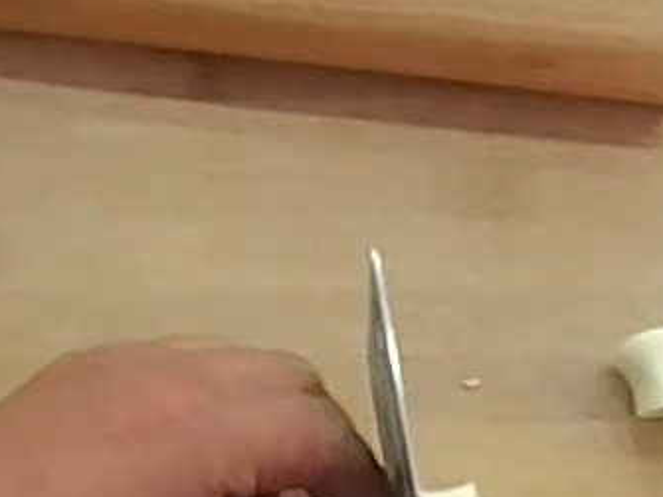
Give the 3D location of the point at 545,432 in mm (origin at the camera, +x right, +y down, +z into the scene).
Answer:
(62, 53, 368)

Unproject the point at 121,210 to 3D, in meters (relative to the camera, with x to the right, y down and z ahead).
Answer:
(-0.066, -0.012, 0.397)

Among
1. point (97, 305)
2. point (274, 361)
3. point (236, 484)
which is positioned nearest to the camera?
point (236, 484)

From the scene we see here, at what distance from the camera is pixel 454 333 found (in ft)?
1.255

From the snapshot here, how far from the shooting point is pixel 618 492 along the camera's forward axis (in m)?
0.359

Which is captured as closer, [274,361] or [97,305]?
[274,361]

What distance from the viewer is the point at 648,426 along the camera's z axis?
14.40 inches

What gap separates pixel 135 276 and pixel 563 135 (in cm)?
14.3

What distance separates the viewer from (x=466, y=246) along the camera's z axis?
395 mm

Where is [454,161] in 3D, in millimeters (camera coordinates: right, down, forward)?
(39, -28, 407)

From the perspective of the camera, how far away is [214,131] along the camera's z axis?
41.0 cm

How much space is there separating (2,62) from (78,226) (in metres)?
0.066

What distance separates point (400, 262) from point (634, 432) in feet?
0.281

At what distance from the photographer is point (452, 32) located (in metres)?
0.394

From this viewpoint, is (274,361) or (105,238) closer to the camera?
(274,361)

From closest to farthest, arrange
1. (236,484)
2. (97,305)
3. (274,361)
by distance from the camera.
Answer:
(236,484) < (274,361) < (97,305)

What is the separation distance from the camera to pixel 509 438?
1.203 ft

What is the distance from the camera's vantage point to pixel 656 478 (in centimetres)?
35.9

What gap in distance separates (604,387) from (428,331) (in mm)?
54

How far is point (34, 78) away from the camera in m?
0.416

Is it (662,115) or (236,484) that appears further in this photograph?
(662,115)

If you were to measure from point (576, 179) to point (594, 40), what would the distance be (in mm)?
43

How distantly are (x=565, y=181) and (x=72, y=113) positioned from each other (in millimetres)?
160
